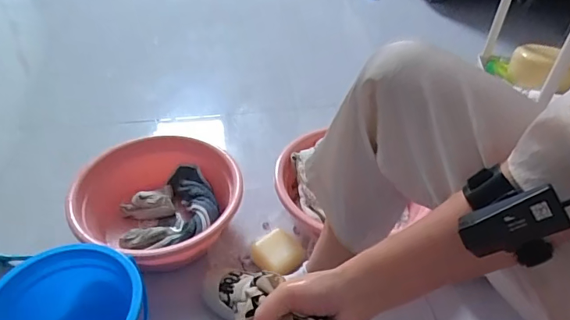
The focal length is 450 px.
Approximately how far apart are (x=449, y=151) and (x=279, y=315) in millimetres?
238

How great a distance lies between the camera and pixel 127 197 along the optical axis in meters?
0.924

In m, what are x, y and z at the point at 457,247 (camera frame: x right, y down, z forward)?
(0.145, 0.074, 0.377)

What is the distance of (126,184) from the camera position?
916 mm

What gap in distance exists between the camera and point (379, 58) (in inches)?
18.95

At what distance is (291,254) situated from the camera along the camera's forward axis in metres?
0.783

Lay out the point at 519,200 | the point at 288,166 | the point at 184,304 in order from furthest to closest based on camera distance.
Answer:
1. the point at 288,166
2. the point at 184,304
3. the point at 519,200

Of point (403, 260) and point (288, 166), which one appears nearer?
point (403, 260)

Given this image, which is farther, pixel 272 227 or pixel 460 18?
pixel 460 18

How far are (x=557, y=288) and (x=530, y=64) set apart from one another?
1.484 feet

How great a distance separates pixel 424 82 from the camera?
1.499 feet

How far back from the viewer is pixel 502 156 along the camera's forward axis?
1.297ft

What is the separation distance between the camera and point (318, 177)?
60.8 cm

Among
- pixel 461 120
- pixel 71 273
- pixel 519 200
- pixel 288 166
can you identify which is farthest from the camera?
pixel 288 166

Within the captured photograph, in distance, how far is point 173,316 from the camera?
0.817 m

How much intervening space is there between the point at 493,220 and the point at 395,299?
11.9 centimetres

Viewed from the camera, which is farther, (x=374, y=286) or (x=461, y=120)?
(x=461, y=120)

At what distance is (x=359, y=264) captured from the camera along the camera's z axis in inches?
15.62

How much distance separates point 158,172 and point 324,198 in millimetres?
450

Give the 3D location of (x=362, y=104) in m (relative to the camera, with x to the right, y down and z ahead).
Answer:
(0.086, -0.061, 0.493)

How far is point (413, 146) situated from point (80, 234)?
562 mm

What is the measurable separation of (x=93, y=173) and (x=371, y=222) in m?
0.577

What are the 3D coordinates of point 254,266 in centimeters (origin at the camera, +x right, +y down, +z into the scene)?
(-5.6, 19.7, 82.5)
